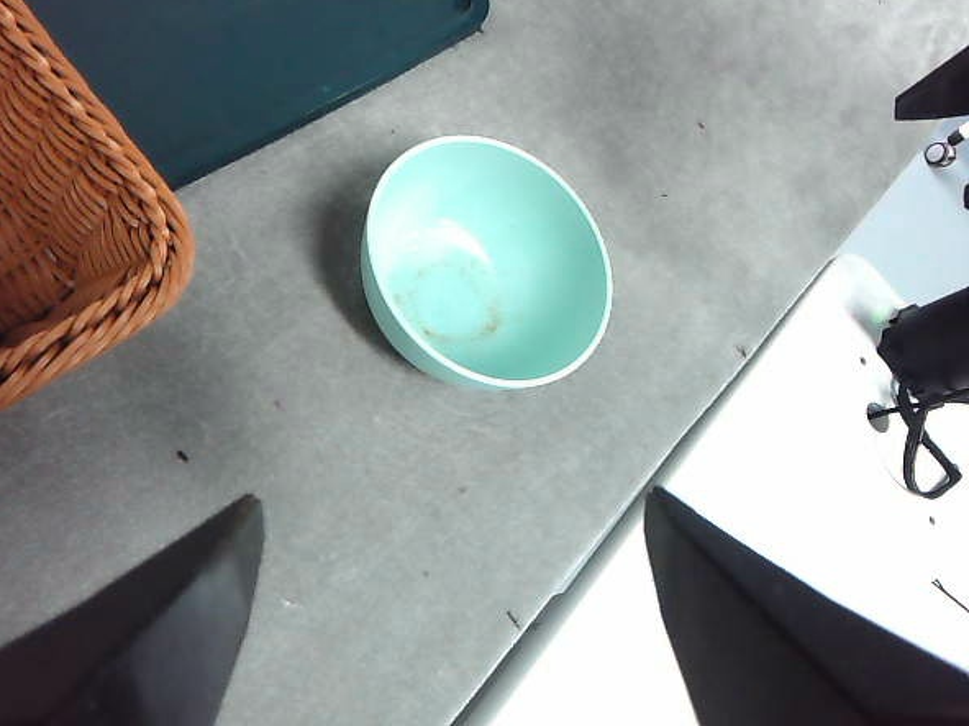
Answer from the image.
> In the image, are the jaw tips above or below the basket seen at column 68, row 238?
The jaw tips appear below the basket seen at column 68, row 238 in the image.
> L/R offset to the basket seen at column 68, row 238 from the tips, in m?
It comes to 0.149 metres left.
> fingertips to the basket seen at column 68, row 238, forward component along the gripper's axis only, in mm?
175 millimetres from the fingertips.
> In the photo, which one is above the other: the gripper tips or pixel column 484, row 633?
In the photo, the gripper tips are above pixel column 484, row 633.
